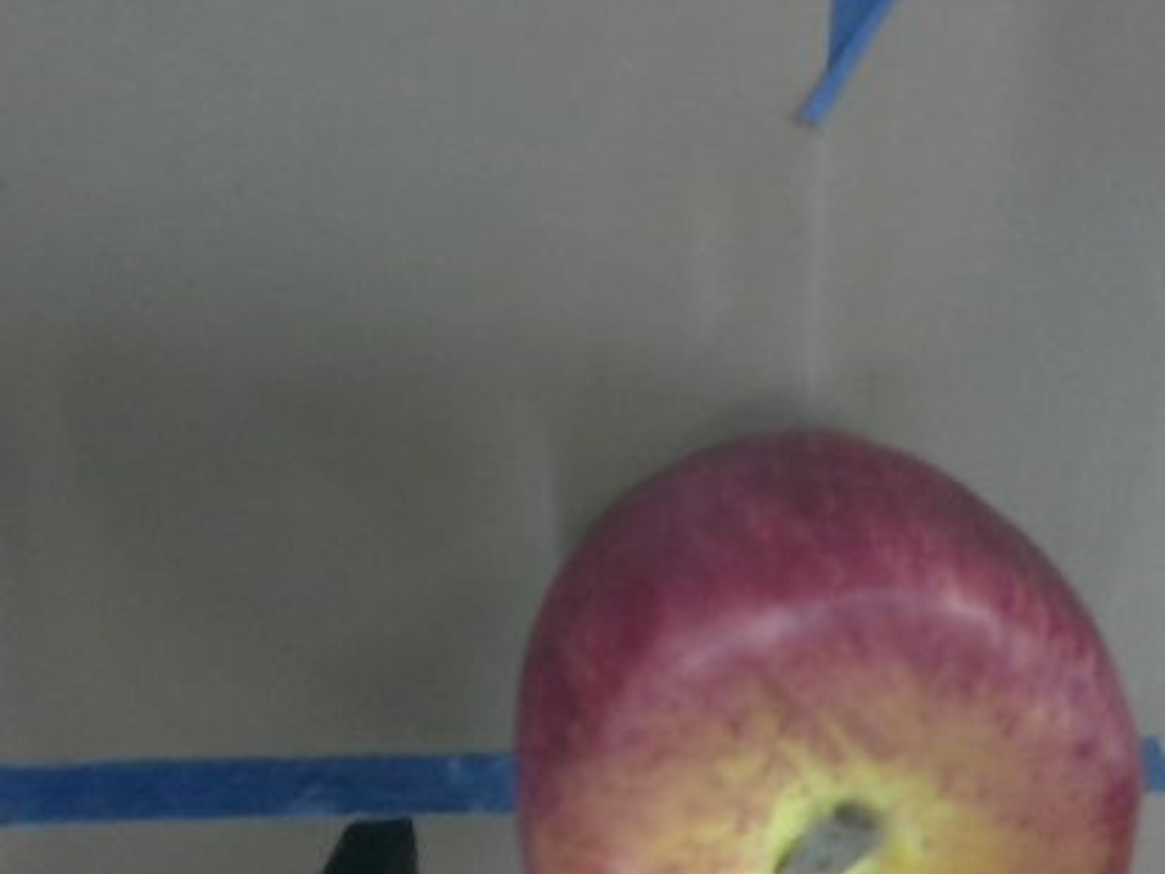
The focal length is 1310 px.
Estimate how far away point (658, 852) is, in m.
0.131
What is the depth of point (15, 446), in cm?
17.8
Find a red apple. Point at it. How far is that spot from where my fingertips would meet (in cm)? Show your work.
Where the fingertips would meet: pixel (808, 843), depth ≈ 16.0 cm
Red apple: pixel (827, 742), depth ≈ 13.1 cm
Forward = object depth - fingertip depth = 13.1 - 16.0 = -2.9 cm
Right of the fingertips ≈ 0.0 cm
Down from the fingertips ≈ -2.0 cm
Straight-line distance = sqrt(forward^2 + right^2 + down^2) = sqrt((-2.9)^2 + 0.0^2 + (-2.0)^2) = 3.5 cm
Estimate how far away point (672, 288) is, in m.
0.182
